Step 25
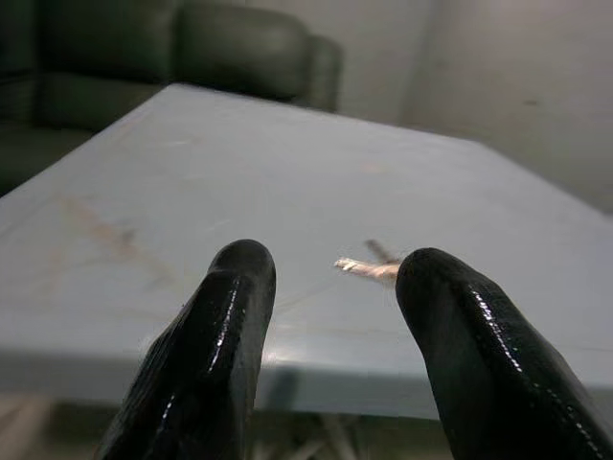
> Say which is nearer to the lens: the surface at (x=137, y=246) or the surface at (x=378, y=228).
In the depth comparison of the surface at (x=137, y=246) and the surface at (x=378, y=228), the closer one is the surface at (x=137, y=246).
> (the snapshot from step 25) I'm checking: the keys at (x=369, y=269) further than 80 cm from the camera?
no
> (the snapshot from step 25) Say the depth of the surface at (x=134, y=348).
The camera's distance to the surface at (x=134, y=348) comes out to 21.2 cm.
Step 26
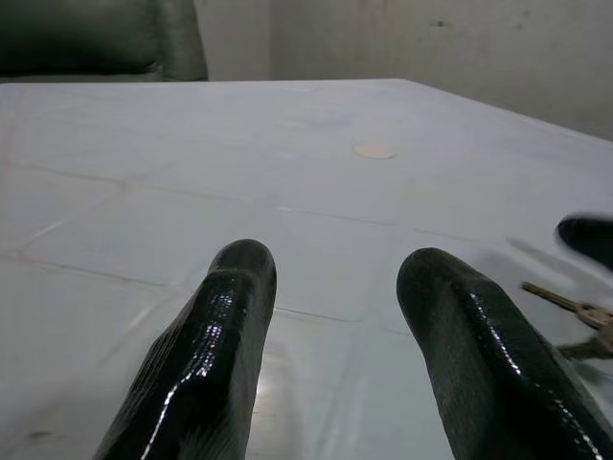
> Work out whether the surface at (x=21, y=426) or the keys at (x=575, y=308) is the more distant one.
Of the surface at (x=21, y=426) and the keys at (x=575, y=308), the more distant from the viewpoint is the keys at (x=575, y=308).
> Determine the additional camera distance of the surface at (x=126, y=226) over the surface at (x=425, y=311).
Behind the surface at (x=425, y=311), at a greater camera distance, sits the surface at (x=126, y=226), by 17.3 cm.
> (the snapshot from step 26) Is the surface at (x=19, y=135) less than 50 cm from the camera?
yes
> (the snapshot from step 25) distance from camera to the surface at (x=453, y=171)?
The surface at (x=453, y=171) appears at a camera distance of 80.9 cm.
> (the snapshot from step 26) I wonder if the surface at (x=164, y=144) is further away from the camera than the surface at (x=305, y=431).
yes
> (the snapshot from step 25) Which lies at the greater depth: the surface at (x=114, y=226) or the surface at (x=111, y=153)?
As for the surface at (x=114, y=226) and the surface at (x=111, y=153), the farther away is the surface at (x=111, y=153).
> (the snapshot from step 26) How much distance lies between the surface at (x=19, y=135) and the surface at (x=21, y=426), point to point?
The distance of the surface at (x=19, y=135) from the surface at (x=21, y=426) is about 35.6 cm.
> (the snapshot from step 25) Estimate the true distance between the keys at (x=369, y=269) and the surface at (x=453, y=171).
The vector from the keys at (x=369, y=269) to the surface at (x=453, y=171) has a length of 55.5 cm.
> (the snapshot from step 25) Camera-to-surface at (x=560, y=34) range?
The distance from the camera to the surface at (x=560, y=34) is 93.0 cm.
